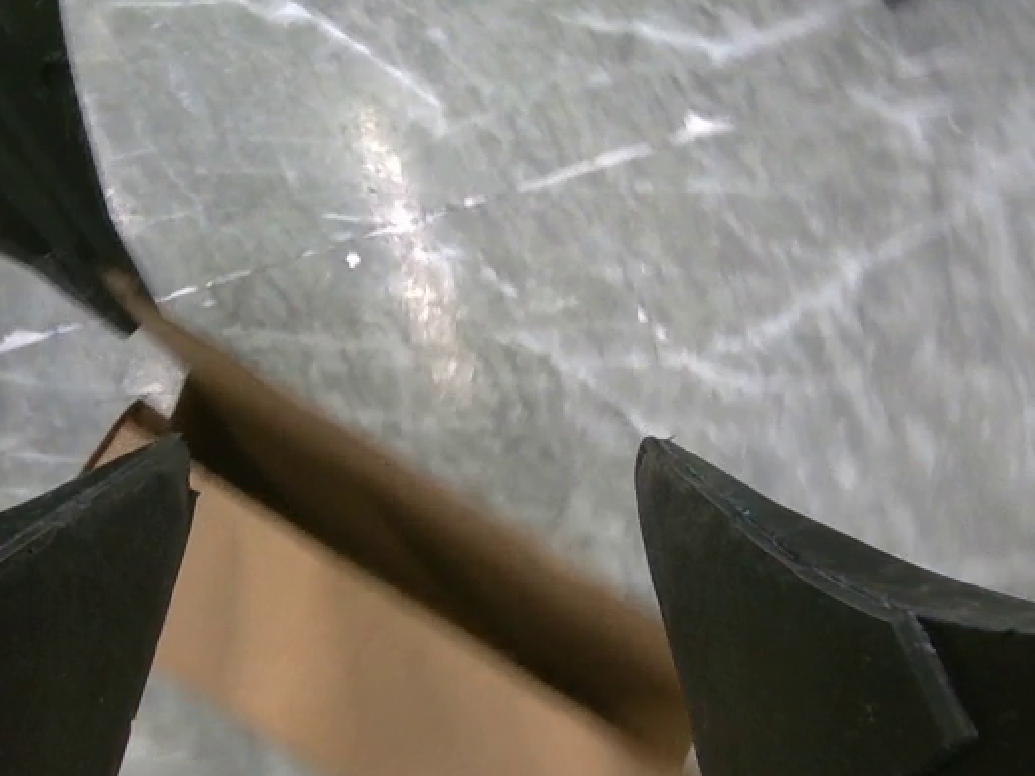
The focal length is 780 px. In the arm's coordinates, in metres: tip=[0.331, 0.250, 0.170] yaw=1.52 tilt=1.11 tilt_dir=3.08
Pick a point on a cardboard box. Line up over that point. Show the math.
Cardboard box: pixel (457, 679)
Spot straight below the gripper: (418, 502)
Gap right in the image ≈ 0.012 m
Gap up in the image ≈ -0.049 m
Image right, in the arm's axes = (cos(yaw), sin(yaw)) = (cos(1.52), sin(1.52)) = (0.051, 0.999)
Image up, in the arm's axes = (-sin(yaw), cos(yaw)) = (-0.999, 0.051)
Move = gap right × image right + gap up × image up = 0.012 × (0.051, 0.999) + (-0.049) × (-0.999, 0.051) = (0.050, 0.009) m
Target = tip + move = (0.331, 0.250) + (0.050, 0.009) = (0.381, 0.259) m
Distance to move = √(0.050² + 0.009²) = 0.051 m
Lined up already (within 0.02 m)? 0.051 ≥ 0.02, so no
